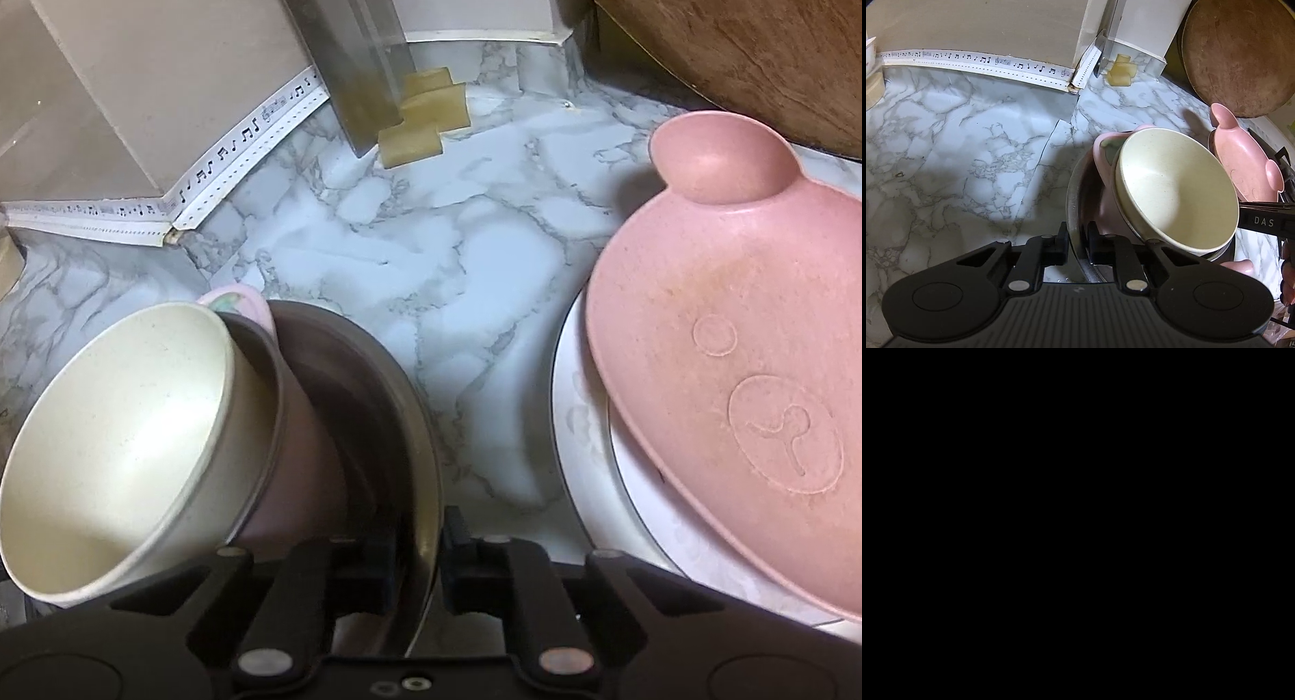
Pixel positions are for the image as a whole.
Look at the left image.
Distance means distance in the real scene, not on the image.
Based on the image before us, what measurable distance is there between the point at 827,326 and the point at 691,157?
0.328 feet

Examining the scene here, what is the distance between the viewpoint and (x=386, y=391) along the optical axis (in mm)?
148

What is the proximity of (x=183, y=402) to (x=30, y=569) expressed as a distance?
8.4 centimetres

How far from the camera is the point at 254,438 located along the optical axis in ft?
0.390

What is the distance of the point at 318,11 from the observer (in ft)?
0.927

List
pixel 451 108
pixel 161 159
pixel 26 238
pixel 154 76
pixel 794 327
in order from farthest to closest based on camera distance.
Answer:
pixel 26 238
pixel 451 108
pixel 161 159
pixel 154 76
pixel 794 327

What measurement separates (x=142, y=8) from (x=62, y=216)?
0.243m

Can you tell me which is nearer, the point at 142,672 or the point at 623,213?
the point at 142,672

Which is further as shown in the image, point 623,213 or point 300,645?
point 623,213

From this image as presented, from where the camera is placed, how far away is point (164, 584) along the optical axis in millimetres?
71

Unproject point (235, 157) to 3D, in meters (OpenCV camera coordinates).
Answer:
(-0.122, -0.124, 0.292)

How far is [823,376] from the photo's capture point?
0.525 ft

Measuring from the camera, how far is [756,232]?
190 mm

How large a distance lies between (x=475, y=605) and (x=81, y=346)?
367 millimetres

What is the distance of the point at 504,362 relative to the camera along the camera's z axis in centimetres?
22.9

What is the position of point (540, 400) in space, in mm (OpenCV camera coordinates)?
(47, 21, 213)

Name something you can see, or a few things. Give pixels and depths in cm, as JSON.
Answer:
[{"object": "pink bear-shaped plate", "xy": [772, 376], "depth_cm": 16.8}, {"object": "white plate", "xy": [573, 411], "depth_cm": 17.3}, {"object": "steel bowl", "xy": [416, 424], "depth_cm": 13.8}, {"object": "cream bowl", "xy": [135, 445], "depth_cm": 16.6}]

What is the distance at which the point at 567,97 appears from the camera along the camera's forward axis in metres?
0.345
